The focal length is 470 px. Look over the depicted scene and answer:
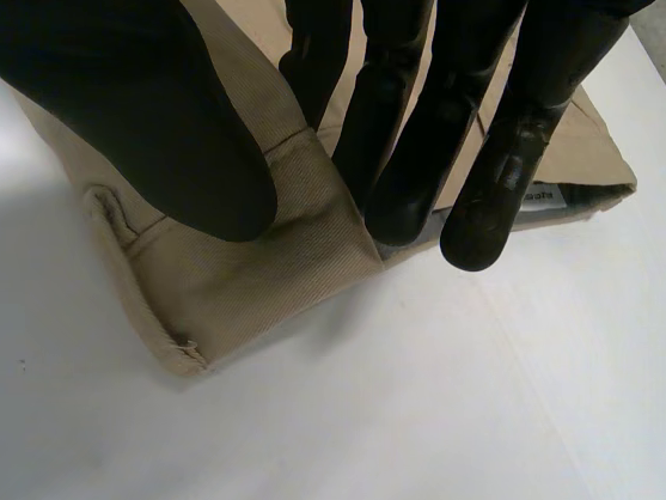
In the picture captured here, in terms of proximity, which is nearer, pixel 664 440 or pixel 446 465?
pixel 446 465

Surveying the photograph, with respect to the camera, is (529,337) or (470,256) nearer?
(470,256)

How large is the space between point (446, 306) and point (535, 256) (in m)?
0.088

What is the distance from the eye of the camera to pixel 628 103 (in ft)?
1.591

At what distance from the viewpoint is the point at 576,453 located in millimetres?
231

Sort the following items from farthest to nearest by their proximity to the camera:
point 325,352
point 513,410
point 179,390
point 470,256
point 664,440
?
1. point 664,440
2. point 513,410
3. point 325,352
4. point 179,390
5. point 470,256

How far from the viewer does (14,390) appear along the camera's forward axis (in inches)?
4.59

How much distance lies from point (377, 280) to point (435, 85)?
0.311ft

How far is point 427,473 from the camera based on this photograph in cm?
17.7

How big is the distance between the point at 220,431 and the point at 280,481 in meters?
0.025

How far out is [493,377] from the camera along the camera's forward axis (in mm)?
216

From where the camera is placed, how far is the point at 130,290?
0.133 m

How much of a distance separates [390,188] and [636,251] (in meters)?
0.317

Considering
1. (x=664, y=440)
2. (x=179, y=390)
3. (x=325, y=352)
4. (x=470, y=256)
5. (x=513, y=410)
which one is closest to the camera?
(x=470, y=256)

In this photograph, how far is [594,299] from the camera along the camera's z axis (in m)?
0.293

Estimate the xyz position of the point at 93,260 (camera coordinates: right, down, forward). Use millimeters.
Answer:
(-71, 3, 138)

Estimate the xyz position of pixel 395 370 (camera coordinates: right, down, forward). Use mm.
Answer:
(24, 47, 185)

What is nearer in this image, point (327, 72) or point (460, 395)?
point (327, 72)

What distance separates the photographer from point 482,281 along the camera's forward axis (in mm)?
237

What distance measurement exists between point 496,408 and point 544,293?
0.084 m

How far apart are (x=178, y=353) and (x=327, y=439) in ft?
0.197

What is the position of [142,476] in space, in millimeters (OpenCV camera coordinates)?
(-51, 61, 125)

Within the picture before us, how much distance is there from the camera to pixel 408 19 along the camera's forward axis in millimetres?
123
